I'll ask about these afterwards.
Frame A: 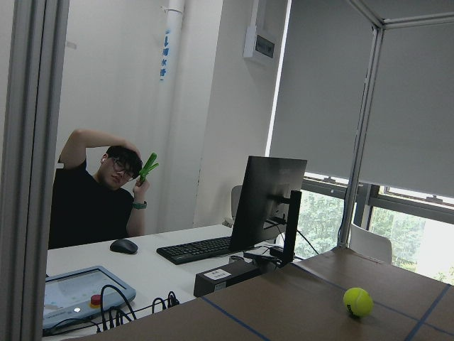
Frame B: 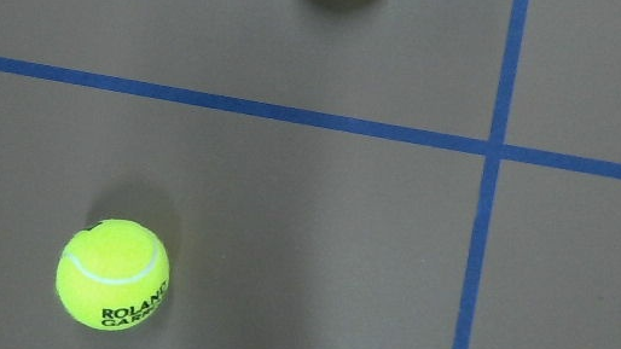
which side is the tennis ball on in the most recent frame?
left
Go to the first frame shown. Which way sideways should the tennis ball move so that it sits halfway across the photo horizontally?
left
